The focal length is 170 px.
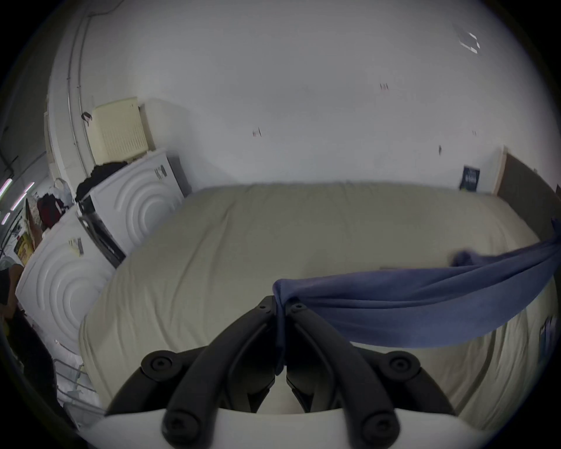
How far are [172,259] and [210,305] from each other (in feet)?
0.875

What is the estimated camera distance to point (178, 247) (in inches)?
21.63

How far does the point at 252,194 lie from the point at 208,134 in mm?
460

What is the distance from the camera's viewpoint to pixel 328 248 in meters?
0.442

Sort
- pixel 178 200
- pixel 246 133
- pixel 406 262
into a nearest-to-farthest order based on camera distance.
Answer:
pixel 406 262, pixel 246 133, pixel 178 200

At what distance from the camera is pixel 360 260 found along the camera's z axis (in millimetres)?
386

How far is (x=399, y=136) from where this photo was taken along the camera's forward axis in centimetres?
58.1

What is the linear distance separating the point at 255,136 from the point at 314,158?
31.8 cm

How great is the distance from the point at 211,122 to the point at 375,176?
0.923 metres

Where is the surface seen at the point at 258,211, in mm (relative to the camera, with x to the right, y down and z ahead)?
(-89, -54, 649)

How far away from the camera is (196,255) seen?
0.502 meters

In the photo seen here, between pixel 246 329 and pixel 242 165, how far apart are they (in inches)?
36.38

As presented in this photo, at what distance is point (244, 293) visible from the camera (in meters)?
0.370

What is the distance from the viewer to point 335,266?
1.277 ft

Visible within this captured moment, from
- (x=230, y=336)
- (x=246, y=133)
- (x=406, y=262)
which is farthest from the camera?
(x=246, y=133)

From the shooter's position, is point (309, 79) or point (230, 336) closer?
point (230, 336)

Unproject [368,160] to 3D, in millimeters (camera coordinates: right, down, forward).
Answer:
(430, -319, 704)

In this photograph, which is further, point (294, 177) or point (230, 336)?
point (294, 177)

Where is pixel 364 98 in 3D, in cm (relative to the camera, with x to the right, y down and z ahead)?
(36.5, -55.5, 52.6)

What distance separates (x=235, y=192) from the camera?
83.9 centimetres

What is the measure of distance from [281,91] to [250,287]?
78.7cm

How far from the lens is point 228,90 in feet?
2.030
